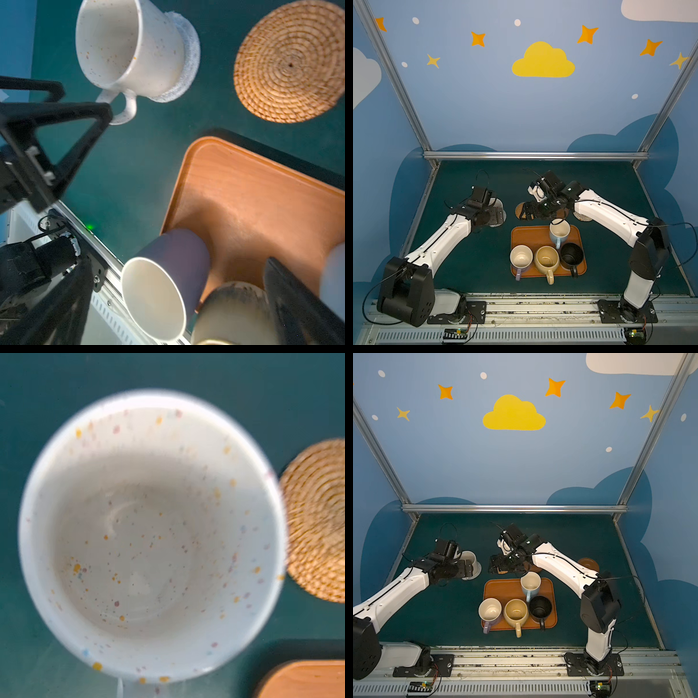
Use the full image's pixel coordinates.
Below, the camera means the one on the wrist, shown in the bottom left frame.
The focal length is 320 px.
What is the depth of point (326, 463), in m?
0.218
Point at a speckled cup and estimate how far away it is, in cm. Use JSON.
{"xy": [153, 535], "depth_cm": 19.5}
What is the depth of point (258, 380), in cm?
21.6
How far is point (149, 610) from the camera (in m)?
0.190
